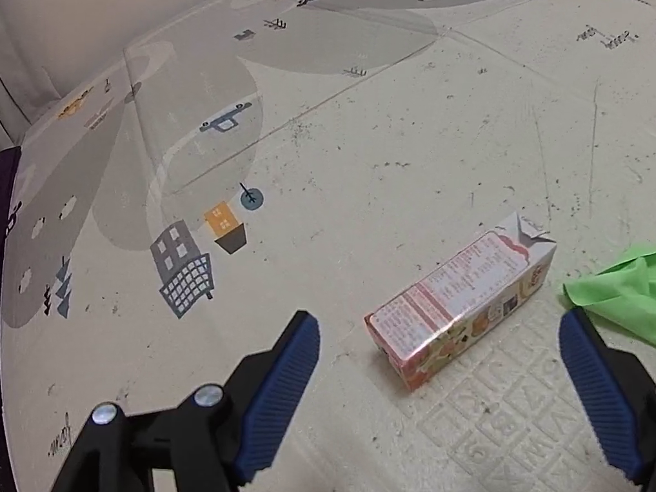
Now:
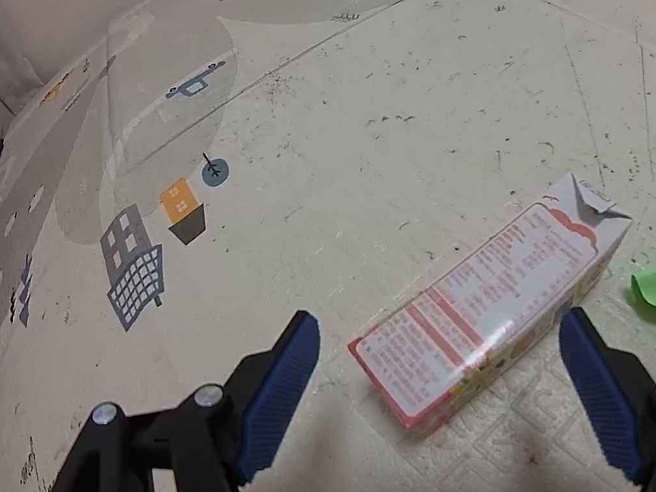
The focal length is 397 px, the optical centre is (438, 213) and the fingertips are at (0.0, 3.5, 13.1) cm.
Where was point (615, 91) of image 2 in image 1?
[568, 145]
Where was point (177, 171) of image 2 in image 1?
[218, 196]
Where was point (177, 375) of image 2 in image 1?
[228, 352]
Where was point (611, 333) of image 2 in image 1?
[548, 326]
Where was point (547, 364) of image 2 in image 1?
[499, 345]
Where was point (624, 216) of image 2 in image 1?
[550, 241]
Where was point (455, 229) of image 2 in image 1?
[437, 250]
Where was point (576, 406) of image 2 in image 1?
[520, 375]
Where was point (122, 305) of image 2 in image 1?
[175, 298]
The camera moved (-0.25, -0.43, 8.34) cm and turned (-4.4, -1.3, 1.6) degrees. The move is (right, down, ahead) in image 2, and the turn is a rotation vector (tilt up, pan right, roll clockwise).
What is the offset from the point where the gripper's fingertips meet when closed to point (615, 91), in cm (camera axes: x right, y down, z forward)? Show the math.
Match in image 1: (568, 145)
Lens distortion: too large to triangulate
Depth ≈ 26.4 cm
Right of the camera ≈ 13.1 cm
Down from the camera ≈ -9.0 cm
From the fingertips = (right, down, depth) - fingertips = (13.1, -9.0, 26.4) - (0.0, 3.5, 13.1) = (13.1, -12.5, 13.3) cm
Between the fingers? no
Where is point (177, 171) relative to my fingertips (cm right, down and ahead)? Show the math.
Match in image 1: (218, 196)
Lens distortion: too large to triangulate
Depth ≈ 25.3 cm
Right of the camera ≈ -19.8 cm
Down from the camera ≈ -3.2 cm
From the fingertips = (right, down, depth) - fingertips = (-19.8, -3.2, 25.3) - (0.0, 3.5, 13.1) = (-19.8, -6.7, 12.2) cm
Between the fingers? no
